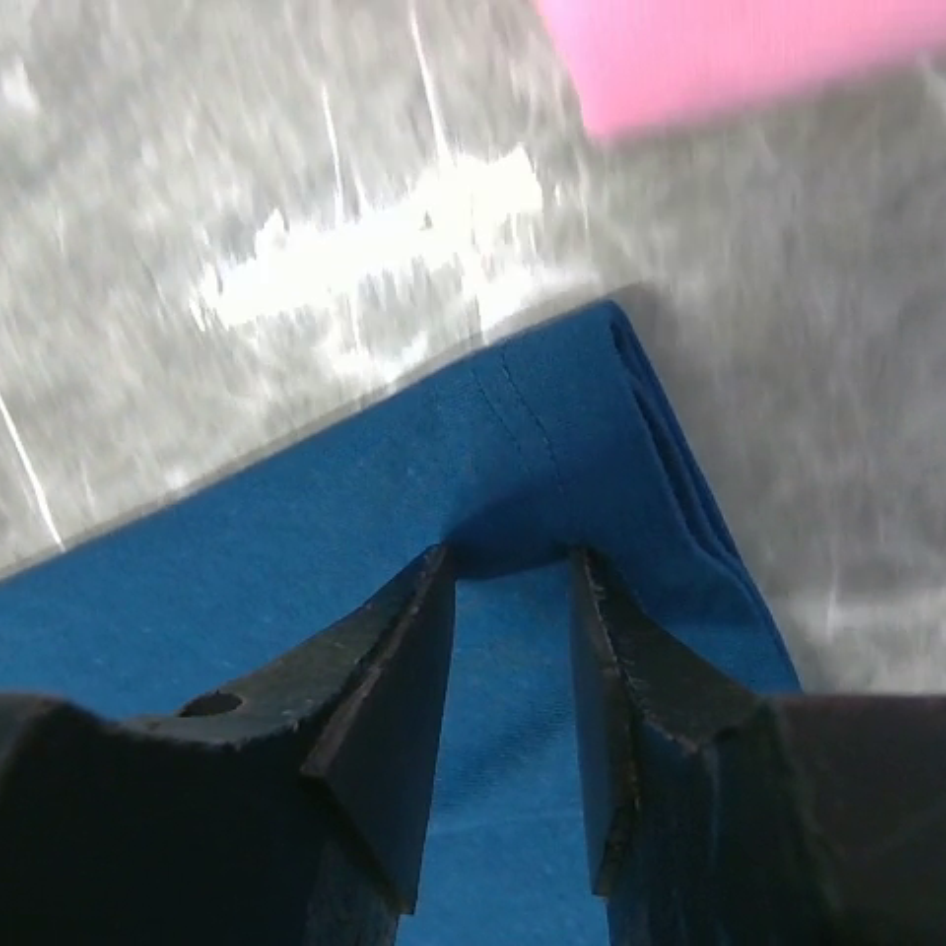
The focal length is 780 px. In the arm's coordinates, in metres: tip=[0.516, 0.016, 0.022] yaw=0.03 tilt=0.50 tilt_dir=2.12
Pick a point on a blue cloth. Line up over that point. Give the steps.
Blue cloth: pixel (540, 448)
Going straight down, the gripper lands at: (511, 560)
Offset right in the image ≈ 0.006 m
Offset up in the image ≈ 0.025 m
Image right, in the arm's axes = (cos(yaw), sin(yaw)) = (cos(0.03), sin(0.03)) = (1.000, 0.030)
Image up, in the arm's axes = (-sin(yaw), cos(yaw)) = (-0.030, 1.000)
Move = offset right × image right + offset up × image up = 0.006 × (1.000, 0.030) + 0.025 × (-0.030, 1.000) = (0.005, 0.025) m
New position = tip + move = (0.516, 0.016) + (0.005, 0.025) = (0.521, 0.041) m
Length of the move = √(0.005² + 0.025²) = 0.025 m
Lined up before the move (within 0.02 m)? 0.025 ≥ 0.02, so no
